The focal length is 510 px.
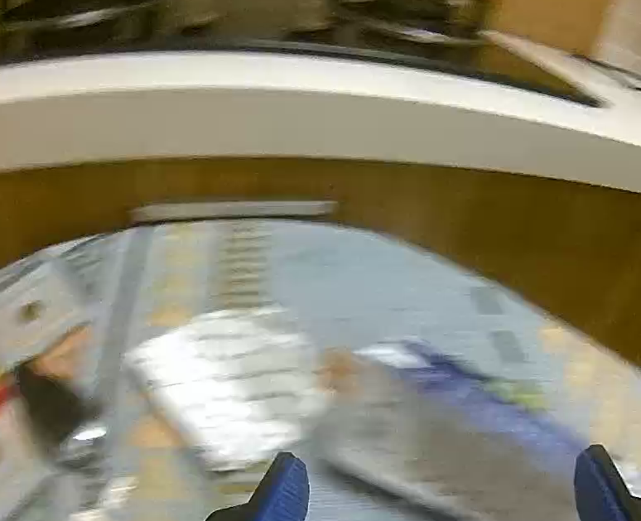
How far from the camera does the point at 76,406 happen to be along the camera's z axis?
22.0cm

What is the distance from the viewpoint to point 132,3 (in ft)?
1.65

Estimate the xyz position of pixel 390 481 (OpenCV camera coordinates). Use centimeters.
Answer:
(2.7, 9.2, 19.8)

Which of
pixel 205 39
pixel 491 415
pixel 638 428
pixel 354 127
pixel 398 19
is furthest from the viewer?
pixel 398 19

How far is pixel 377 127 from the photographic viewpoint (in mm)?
349

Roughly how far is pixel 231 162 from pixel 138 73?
0.09 m

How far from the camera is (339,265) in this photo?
1.117 ft

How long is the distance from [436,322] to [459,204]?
0.15m

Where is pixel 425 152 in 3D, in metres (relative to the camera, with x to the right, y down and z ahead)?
(0.075, -0.081, 0.369)

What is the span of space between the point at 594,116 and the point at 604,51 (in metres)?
0.68

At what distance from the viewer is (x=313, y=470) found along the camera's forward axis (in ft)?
0.72

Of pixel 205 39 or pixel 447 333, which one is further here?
pixel 205 39

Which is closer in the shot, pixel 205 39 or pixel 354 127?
pixel 354 127

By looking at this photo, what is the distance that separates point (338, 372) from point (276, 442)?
0.189 feet

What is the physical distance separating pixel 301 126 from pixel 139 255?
0.14m

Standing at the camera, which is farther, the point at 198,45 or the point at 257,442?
the point at 198,45

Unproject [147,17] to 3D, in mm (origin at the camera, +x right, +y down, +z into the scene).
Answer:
(-190, -250, 465)

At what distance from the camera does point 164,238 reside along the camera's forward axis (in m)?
0.35

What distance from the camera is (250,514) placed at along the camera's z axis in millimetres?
89

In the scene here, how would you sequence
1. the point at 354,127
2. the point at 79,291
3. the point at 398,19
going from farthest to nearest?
the point at 398,19 → the point at 354,127 → the point at 79,291

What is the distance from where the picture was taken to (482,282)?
0.34 meters

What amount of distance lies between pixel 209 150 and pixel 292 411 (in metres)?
0.19

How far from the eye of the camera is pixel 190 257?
333mm
